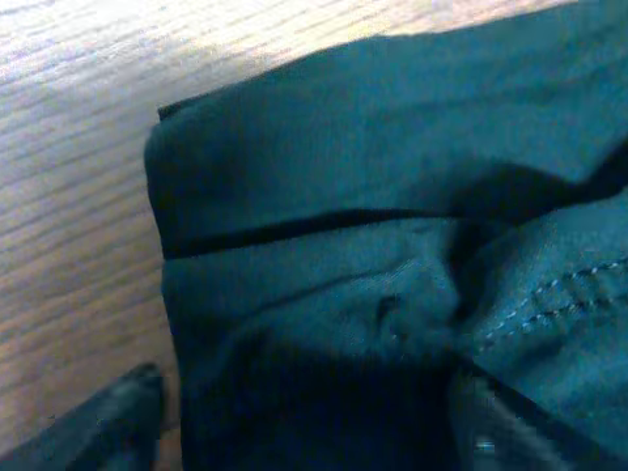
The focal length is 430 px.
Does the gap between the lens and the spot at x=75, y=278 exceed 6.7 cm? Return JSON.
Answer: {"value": true}
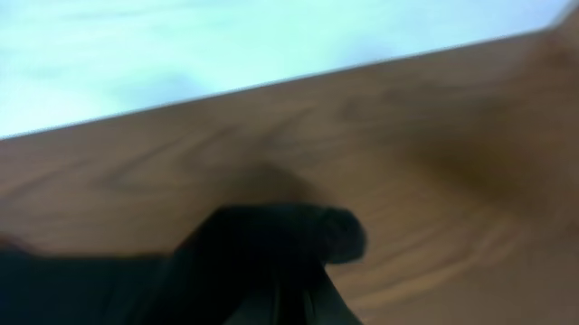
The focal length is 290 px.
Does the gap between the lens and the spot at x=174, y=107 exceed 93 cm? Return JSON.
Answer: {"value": false}
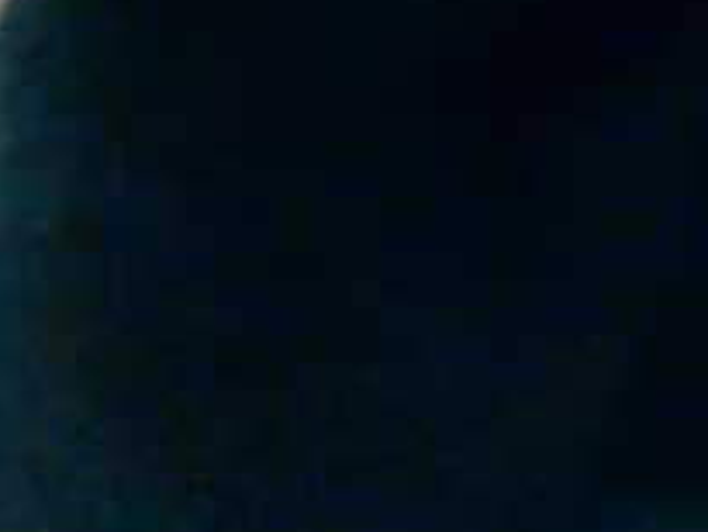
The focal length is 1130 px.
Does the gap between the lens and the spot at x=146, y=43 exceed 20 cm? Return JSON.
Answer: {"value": false}
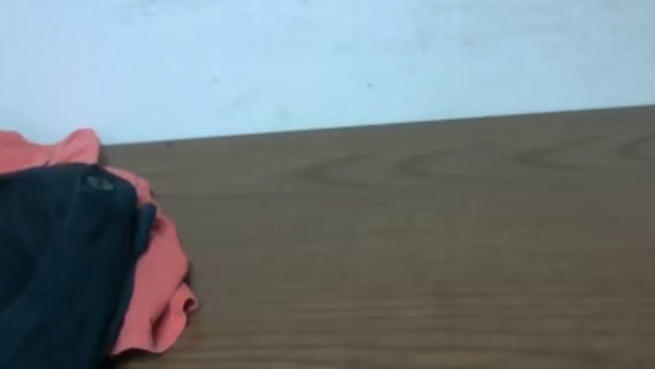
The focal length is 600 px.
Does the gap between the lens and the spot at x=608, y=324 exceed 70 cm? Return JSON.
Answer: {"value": false}
